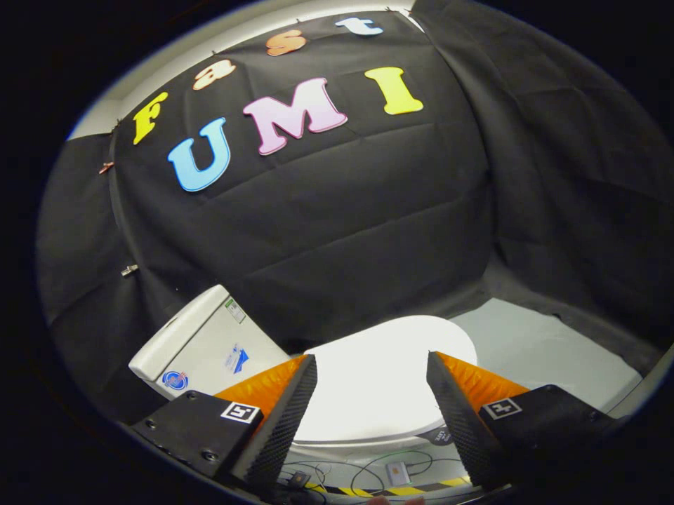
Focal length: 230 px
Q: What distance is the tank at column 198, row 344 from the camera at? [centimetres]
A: 35.6 centimetres
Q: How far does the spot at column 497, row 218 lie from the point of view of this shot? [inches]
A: 36.5 inches
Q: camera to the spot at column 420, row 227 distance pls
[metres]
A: 0.897 metres
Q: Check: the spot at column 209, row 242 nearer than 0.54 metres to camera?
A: no
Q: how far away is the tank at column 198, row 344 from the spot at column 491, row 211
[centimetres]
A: 123.1 centimetres
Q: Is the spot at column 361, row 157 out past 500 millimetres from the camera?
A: yes
